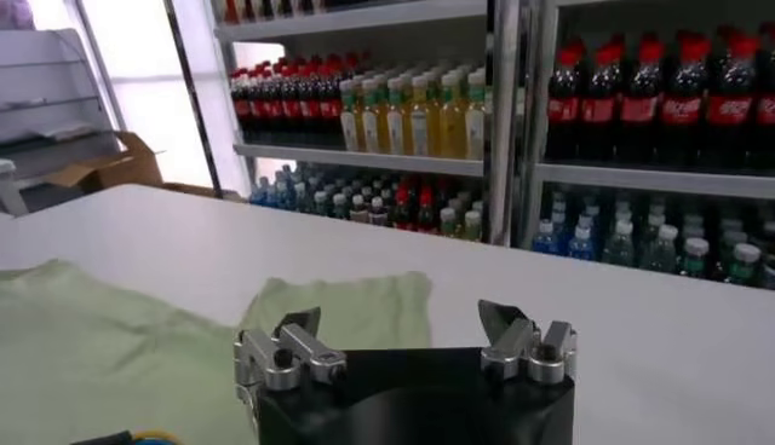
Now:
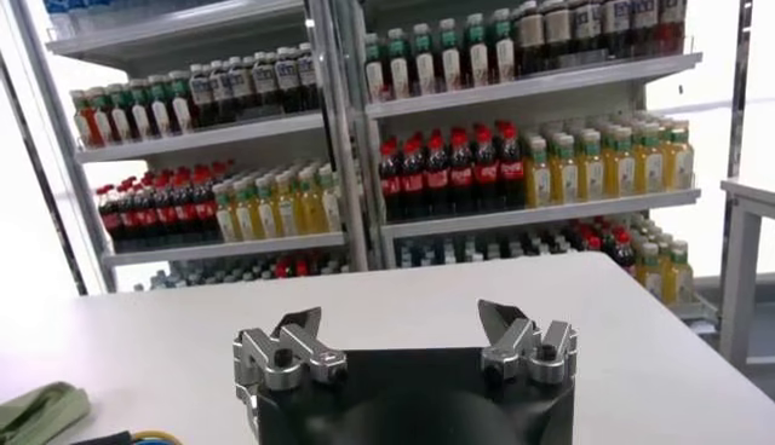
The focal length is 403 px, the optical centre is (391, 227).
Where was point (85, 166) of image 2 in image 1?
[232, 43]
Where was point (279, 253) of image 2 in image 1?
[403, 172]
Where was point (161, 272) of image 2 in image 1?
[286, 168]
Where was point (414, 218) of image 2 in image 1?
[587, 160]
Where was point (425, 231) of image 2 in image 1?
[594, 180]
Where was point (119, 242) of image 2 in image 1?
[247, 132]
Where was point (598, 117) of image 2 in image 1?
out of view
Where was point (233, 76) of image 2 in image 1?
out of view
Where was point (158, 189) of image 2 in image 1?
[286, 78]
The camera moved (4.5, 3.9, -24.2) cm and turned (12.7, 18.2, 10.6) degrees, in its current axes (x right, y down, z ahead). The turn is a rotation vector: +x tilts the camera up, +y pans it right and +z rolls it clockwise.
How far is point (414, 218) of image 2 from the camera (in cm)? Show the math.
Same point in image 1: (587, 160)
Lens distortion: small
Without the rotation = (587, 160) rotated by (-12.7, -18.2, -10.6) degrees = (438, 232)
Disparity in x = 438 - 414 = 24 px
Pixels from centre = 438 - 391 = 47 px
Depth = (focal length * move right - pixels from centre * move ahead) / disparity = (403 * 4.5 - 47 * (-24.2)) / 24 = (1813.5 - (-1137.4)) / 24 = 2950.9 / 24 = 123.0 cm
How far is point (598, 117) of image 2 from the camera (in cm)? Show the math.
Same point in image 1: out of view, so can't triangulate
Depth by eye ~ 133.1 cm
